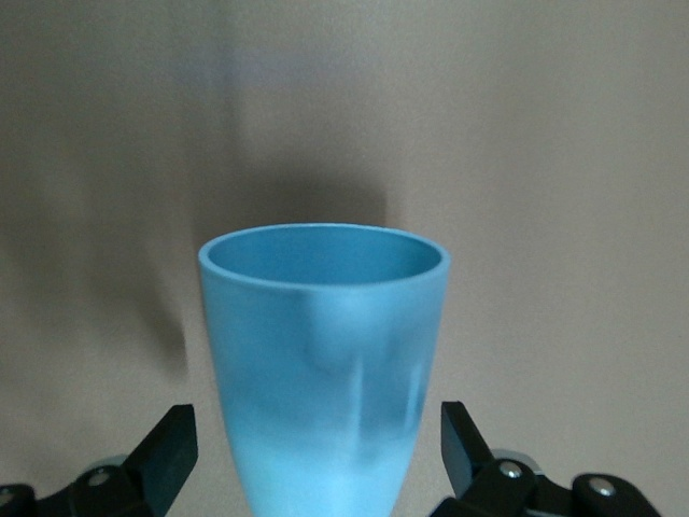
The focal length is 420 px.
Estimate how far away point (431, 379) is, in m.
0.194
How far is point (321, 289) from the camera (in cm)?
10.6
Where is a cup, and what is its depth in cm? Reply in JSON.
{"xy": [324, 311], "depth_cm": 10.7}
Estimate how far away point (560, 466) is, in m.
0.220
